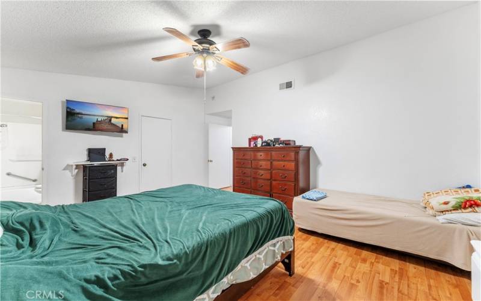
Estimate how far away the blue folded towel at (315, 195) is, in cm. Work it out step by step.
Edge pixels: (301, 194), (327, 196)
Actual size ≈ 38.6 cm
Size in pixels = sqrt((327 - 301)^2 + (196 - 194)^2) = 26 px
Focal length ≈ 200 px
Depth = focal length * actual size / size in pixels = 200 * 38.6 / 26 = 296.9 cm
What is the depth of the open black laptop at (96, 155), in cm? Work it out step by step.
Edge pixels: (87, 154), (106, 154)
Actual size ≈ 37.7 cm
Size in pixels = 106 - 87 = 19 px
Depth = focal length * actual size / size in pixels = 200 * 37.7 / 19 = 396.8 cm
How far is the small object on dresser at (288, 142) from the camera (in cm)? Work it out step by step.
Edge pixels: (279, 142), (295, 142)
Actual size ≈ 30.8 cm
Size in pixels = 295 - 279 = 16 px
Depth = focal length * actual size / size in pixels = 200 * 30.8 / 16 = 385.0 cm
